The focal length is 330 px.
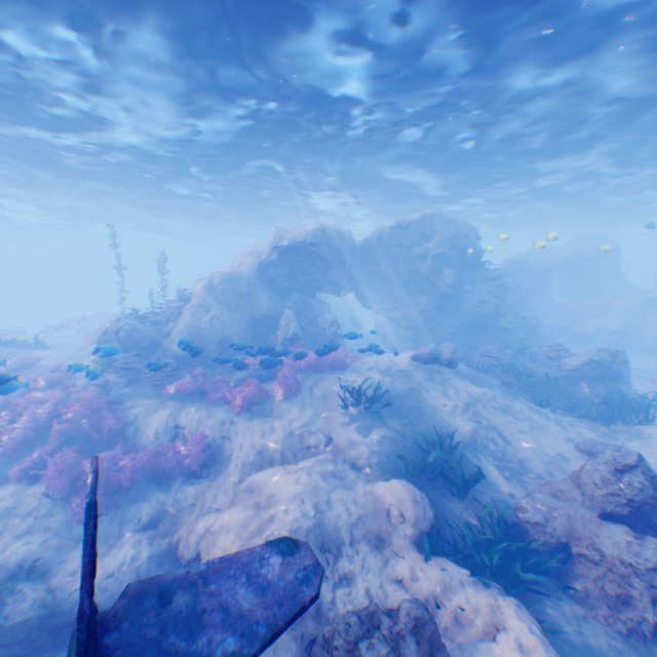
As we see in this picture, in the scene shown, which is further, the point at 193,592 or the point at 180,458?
the point at 180,458

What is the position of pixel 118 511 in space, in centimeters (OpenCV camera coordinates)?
(-600, 524, 939)

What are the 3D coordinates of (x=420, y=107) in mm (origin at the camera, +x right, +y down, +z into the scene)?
(3719, -8955, 13297)

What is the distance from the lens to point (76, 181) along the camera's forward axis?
906 inches

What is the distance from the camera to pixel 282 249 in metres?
17.6

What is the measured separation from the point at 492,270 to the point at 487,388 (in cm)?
1182

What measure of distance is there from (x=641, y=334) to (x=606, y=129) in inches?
746

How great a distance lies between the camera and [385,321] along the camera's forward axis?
87.9ft

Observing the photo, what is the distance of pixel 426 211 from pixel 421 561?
18108mm

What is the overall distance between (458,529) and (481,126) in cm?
1619

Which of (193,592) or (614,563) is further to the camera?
(614,563)

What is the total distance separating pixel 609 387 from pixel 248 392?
15431mm

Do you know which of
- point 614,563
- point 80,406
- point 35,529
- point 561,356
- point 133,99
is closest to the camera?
point 614,563

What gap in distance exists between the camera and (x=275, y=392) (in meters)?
11.7

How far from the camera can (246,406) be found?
1172 cm

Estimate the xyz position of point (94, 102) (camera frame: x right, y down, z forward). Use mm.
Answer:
(-9176, -8893, 12906)

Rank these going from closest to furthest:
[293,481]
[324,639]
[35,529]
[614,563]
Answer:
[324,639] < [614,563] < [293,481] < [35,529]

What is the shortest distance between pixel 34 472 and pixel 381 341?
20.5 meters

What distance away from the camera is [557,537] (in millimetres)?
6617

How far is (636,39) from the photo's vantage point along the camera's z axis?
959 centimetres

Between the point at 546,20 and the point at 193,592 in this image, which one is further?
the point at 546,20

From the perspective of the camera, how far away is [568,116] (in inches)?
553

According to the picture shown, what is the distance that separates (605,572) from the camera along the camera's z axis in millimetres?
5887
